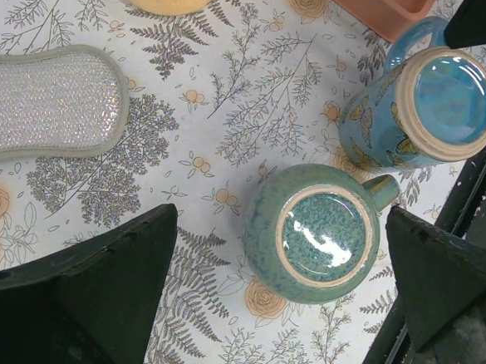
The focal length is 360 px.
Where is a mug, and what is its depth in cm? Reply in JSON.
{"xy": [420, 118], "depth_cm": 24.3}
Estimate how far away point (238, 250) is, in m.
0.320
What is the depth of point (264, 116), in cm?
33.6
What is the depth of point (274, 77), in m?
0.342
